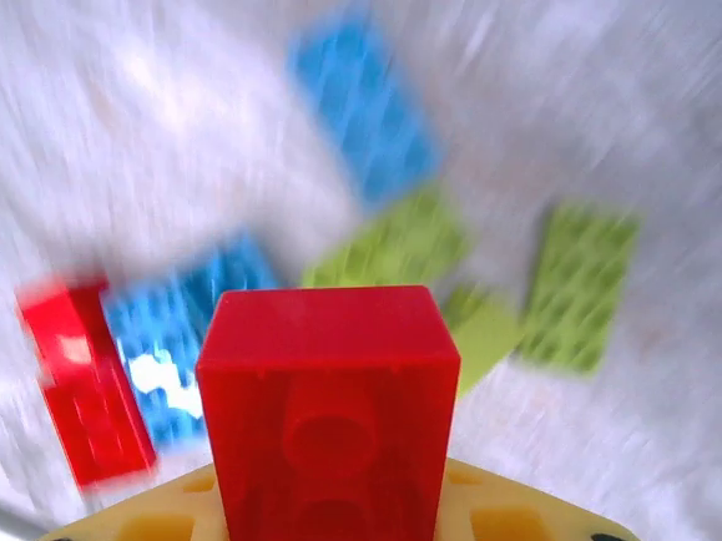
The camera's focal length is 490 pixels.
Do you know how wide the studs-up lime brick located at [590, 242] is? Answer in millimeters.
33 mm
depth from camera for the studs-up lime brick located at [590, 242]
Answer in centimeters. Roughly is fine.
18 cm
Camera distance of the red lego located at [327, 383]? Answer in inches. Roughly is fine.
2 in
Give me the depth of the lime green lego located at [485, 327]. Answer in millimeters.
167 mm
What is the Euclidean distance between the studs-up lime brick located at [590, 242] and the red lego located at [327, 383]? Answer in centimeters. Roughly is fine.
17 cm
